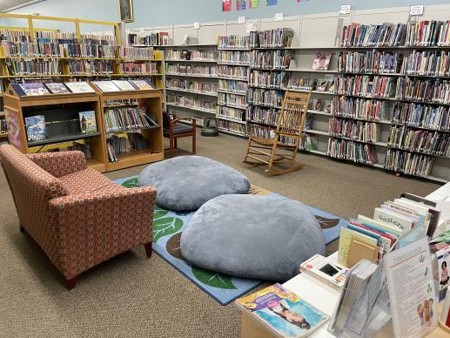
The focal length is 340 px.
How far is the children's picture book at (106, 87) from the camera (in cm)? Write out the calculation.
Endpoints: (91, 82), (120, 90)
Real size ≈ 41.1 cm
Size in pixels = √((120 − 91)² + (90 − 82)²) = 30 px
Depth = focal length × real size / size in pixels = 340 × 41.1 / 30 = 465.8 cm
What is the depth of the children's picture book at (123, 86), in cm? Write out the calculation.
Endpoints: (111, 81), (135, 89)
Real size ≈ 36.1 cm
Size in pixels = √((135 − 111)² + (89 − 81)²) = 25 px
Depth = focal length × real size / size in pixels = 340 × 36.1 / 25 = 491.0 cm
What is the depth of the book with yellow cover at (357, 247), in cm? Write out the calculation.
Endpoints: (338, 247), (378, 247)
Real size ≈ 19.3 cm
Size in pixels = 378 − 338 = 40 px
Depth = focal length × real size / size in pixels = 340 × 19.3 / 40 = 164.1 cm
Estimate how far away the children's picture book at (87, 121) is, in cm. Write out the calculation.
Endpoints: (86, 111), (89, 133)
Real size ≈ 30.7 cm
Size in pixels = √((89 − 86)² + (133 − 111)²) = 22 px
Depth = focal length × real size / size in pixels = 340 × 30.7 / 22 = 474.5 cm
